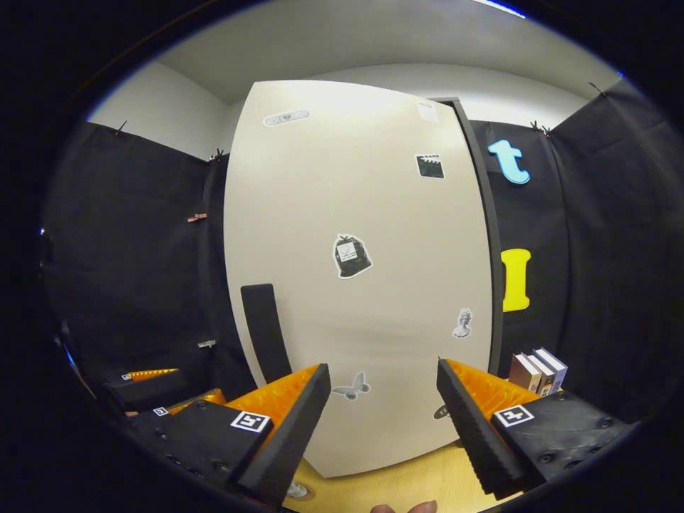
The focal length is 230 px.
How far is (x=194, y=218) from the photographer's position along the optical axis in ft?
2.935

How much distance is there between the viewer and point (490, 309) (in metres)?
0.283

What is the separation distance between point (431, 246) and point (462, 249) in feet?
0.164

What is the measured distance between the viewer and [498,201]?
2.380 feet

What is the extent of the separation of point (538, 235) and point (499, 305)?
70.6cm

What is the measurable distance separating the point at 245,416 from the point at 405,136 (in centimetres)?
36.2

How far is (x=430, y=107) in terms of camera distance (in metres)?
0.286

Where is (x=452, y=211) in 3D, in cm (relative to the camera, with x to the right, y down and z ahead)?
(14.8, -7.1, 28.0)

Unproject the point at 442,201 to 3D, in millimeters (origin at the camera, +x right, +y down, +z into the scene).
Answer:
(133, -85, 278)

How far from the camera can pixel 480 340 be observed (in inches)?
11.07

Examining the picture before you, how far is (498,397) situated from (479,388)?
15 millimetres

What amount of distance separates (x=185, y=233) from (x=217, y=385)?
0.815m

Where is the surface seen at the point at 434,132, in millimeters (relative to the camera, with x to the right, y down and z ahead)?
(134, -221, 282)

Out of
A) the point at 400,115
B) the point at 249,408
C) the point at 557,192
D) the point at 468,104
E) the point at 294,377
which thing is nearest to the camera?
the point at 249,408

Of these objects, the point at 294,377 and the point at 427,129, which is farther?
the point at 427,129

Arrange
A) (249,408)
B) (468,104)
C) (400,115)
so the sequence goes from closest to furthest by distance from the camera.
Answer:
(249,408) < (400,115) < (468,104)

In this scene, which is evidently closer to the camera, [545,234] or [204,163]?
[545,234]

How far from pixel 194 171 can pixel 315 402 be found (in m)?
1.243

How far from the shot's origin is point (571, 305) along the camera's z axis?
573 millimetres

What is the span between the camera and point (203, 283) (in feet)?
2.862

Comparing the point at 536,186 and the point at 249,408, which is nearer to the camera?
the point at 249,408

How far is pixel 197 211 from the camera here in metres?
0.905

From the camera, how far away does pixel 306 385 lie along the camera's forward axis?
0.115 m
